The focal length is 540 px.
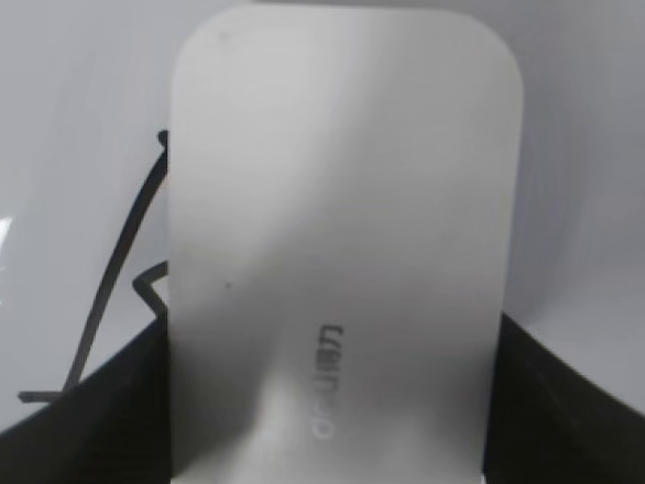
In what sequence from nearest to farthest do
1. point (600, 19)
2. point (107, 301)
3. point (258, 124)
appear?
point (258, 124) → point (600, 19) → point (107, 301)

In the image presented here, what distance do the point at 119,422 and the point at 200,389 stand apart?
0.073 feet

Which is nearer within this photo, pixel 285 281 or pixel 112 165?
pixel 285 281

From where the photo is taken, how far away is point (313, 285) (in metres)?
0.095

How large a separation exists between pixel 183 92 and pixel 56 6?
7.7cm

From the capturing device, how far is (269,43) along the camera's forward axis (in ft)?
0.291

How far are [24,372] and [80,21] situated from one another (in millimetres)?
100

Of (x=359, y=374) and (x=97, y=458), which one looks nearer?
(x=97, y=458)

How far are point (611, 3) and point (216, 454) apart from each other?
13.4 cm

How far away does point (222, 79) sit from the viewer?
3.53 inches

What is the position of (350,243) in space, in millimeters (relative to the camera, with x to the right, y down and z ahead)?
(5, 0, 93)

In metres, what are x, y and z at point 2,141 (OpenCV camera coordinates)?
(-0.087, -0.027, 0.149)

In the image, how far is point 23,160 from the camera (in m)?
0.149

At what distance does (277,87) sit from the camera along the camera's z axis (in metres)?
0.090

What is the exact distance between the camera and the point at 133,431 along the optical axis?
84 millimetres

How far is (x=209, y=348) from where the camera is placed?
0.098 metres

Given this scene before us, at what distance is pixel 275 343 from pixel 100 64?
9.4cm

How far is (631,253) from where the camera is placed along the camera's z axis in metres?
0.138

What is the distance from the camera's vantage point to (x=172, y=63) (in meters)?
0.140

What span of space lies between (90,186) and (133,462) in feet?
0.288

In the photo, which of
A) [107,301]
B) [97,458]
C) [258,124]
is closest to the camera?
[97,458]

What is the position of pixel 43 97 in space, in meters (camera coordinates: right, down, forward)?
(-0.074, -0.039, 0.146)

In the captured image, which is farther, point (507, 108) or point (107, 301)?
point (107, 301)
